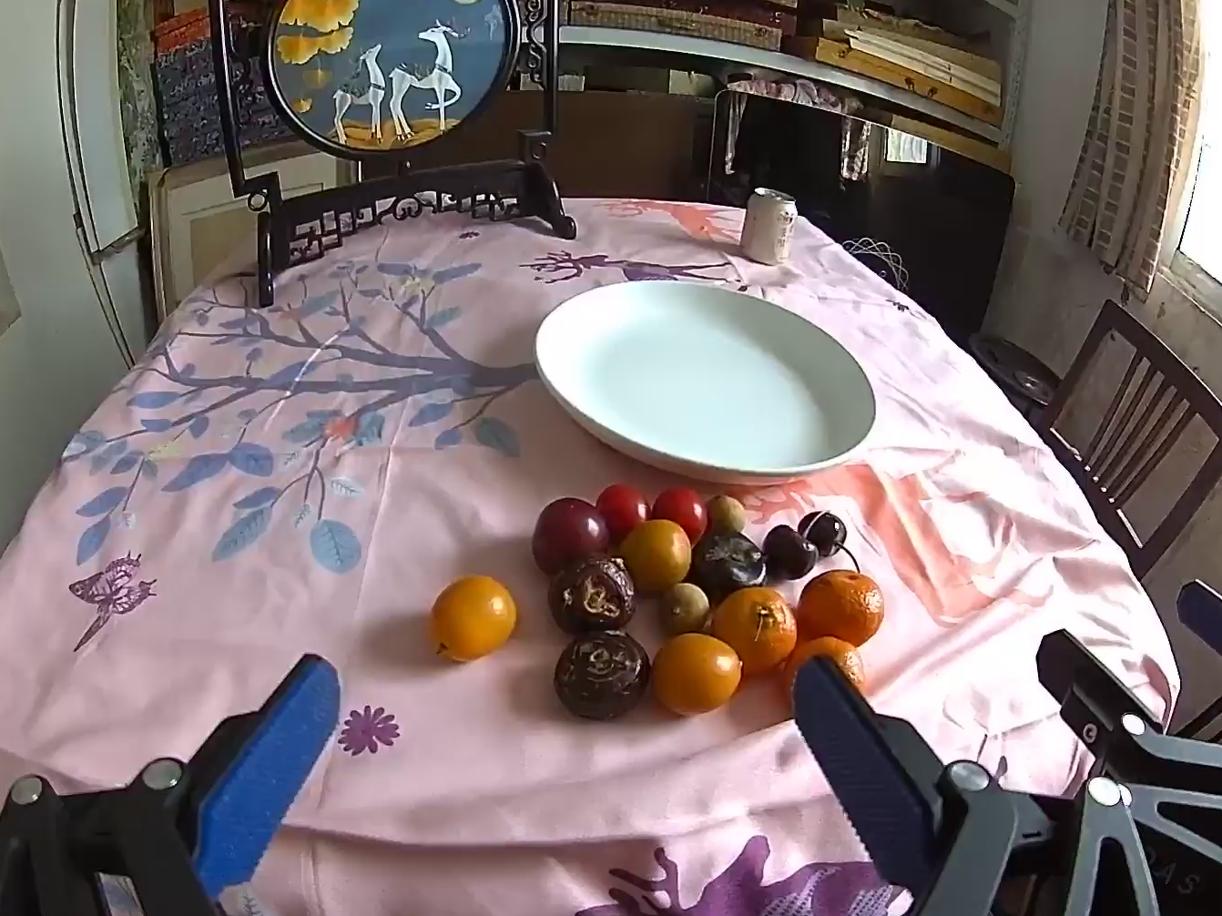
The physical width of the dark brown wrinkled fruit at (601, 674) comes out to four centimetres.
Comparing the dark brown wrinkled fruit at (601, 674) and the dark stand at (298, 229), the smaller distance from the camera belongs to the dark brown wrinkled fruit.
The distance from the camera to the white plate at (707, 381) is forty-one centimetres.
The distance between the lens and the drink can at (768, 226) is fifty-nine centimetres.
